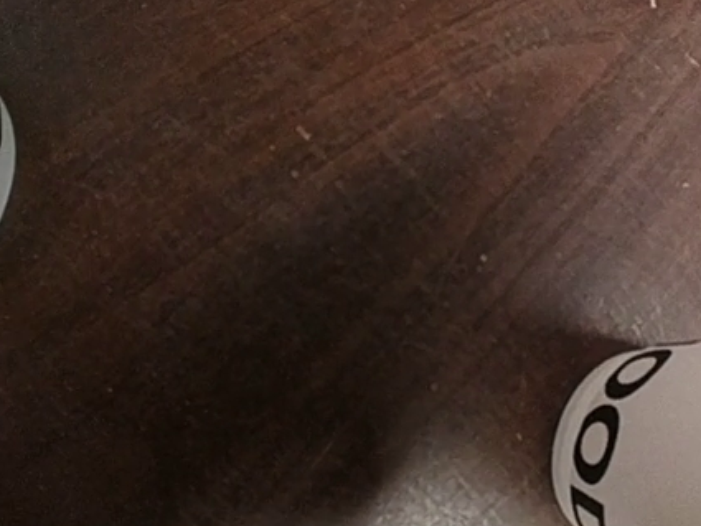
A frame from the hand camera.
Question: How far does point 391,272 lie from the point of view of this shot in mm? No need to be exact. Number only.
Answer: 136

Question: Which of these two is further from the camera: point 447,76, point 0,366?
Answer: point 447,76

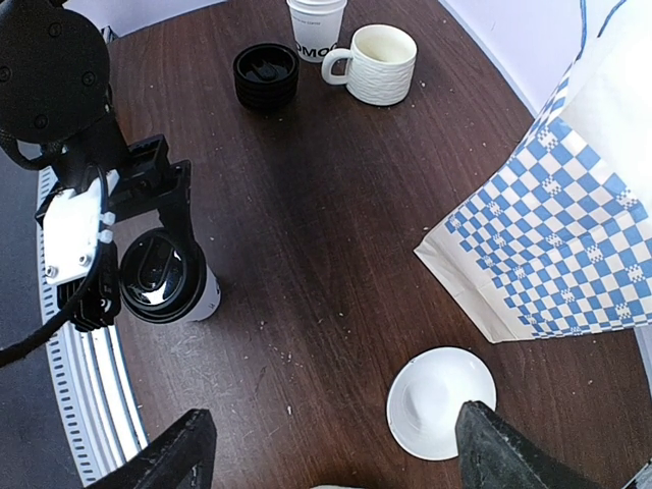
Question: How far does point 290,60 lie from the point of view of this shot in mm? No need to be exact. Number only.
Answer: 428

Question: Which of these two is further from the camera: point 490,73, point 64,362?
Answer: point 490,73

